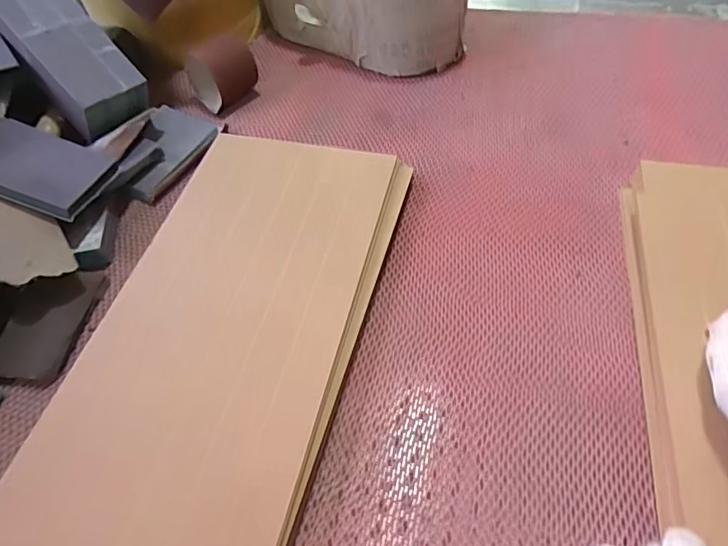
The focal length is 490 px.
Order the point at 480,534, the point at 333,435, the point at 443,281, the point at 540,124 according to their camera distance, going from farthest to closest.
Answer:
the point at 540,124
the point at 443,281
the point at 333,435
the point at 480,534

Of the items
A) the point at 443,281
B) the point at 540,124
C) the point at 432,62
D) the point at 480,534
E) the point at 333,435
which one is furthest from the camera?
the point at 432,62

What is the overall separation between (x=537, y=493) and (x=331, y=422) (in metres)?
0.155

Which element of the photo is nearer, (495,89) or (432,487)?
(432,487)

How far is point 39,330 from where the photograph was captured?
0.419 m

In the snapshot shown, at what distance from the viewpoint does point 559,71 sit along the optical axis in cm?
59.4

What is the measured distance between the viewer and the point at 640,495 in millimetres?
332

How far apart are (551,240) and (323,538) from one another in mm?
327

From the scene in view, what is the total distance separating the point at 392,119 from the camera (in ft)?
1.876

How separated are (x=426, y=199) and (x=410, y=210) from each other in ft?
0.080

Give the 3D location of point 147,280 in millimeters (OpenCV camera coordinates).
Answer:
(-190, 7, 429)

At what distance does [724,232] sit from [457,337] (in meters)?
0.245

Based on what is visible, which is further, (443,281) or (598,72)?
(598,72)

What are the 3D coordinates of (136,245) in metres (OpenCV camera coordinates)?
(-0.234, -0.028, 0.502)

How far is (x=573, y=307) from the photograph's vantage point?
42.7cm

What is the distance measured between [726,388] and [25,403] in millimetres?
514

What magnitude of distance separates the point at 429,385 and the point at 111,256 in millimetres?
331

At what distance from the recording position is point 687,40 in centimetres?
61.3

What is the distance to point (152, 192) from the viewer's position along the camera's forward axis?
0.523 meters

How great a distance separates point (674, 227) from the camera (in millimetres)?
423

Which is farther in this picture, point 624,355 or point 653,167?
point 653,167

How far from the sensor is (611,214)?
47.0 cm

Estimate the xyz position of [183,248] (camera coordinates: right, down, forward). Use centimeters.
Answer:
(-16.7, -2.3, 45.3)
